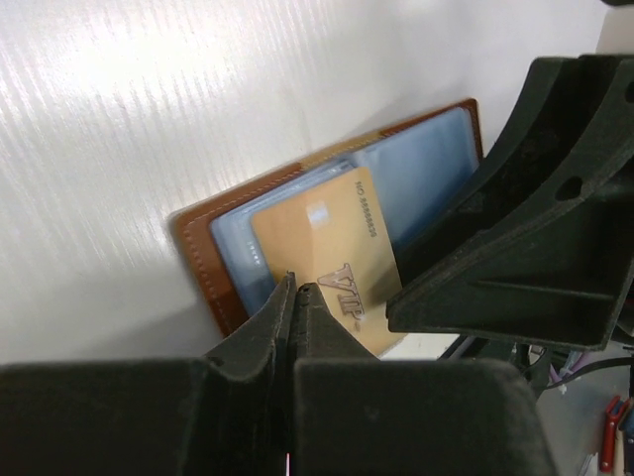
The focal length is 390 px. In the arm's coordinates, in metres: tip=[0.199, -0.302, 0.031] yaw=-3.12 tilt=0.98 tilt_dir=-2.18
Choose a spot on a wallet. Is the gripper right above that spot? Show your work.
Wallet: pixel (423, 156)
Where the gripper would land: (277, 283)
Gap right in the image ≈ 0.064 m
Gap up in the image ≈ 0.054 m
Image right, in the arm's axes = (cos(yaw), sin(yaw)) = (cos(-3.12), sin(-3.12)) = (-1.000, -0.022)
Image up, in the arm's axes = (-sin(yaw), cos(yaw)) = (0.022, -1.000)
Move = gap right * image right + gap up * image up = 0.064 * (-1.000, -0.022) + 0.054 * (0.022, -1.000) = (-0.063, -0.055) m
Target = tip + move = (0.199, -0.302) + (-0.063, -0.055) = (0.136, -0.357) m
Length of the move = sqrt((-0.063)^2 + (-0.055)^2) = 0.084 m
Lined up (within 0.02 m)? 0.084 >= 0.02, so no
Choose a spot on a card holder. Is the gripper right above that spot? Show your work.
Card holder: pixel (190, 225)
Where the gripper would land: (277, 283)
Gap right in the image ≈ -0.037 m
Gap up in the image ≈ 0.027 m
Image right, in the arm's axes = (cos(yaw), sin(yaw)) = (cos(-3.12), sin(-3.12)) = (-1.000, -0.022)
Image up, in the arm's axes = (-sin(yaw), cos(yaw)) = (0.022, -1.000)
Move = gap right * image right + gap up * image up = -0.037 * (-1.000, -0.022) + 0.027 * (0.022, -1.000) = (0.038, -0.026) m
Target = tip + move = (0.199, -0.302) + (0.038, -0.026) = (0.237, -0.328) m
Length of the move = sqrt(0.038^2 + (-0.026)^2) = 0.046 m
Lined up (within 0.02 m)? 0.046 >= 0.02, so no
